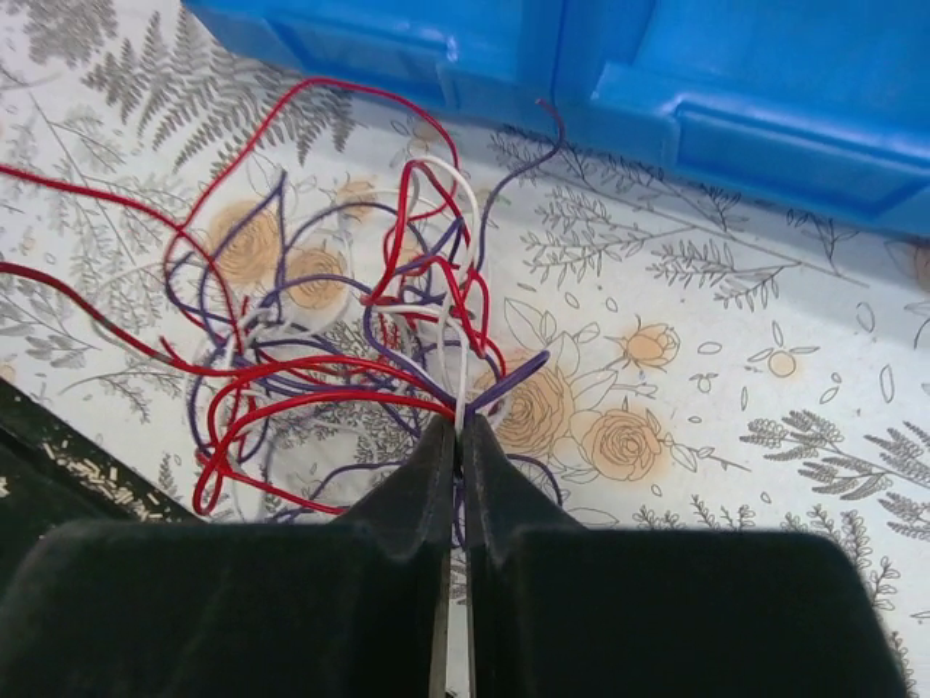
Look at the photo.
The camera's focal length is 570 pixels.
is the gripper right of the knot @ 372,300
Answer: yep
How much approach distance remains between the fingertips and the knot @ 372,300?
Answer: In the pointing direction, the distance still to close between the jaws and the knot @ 372,300 is 83mm.
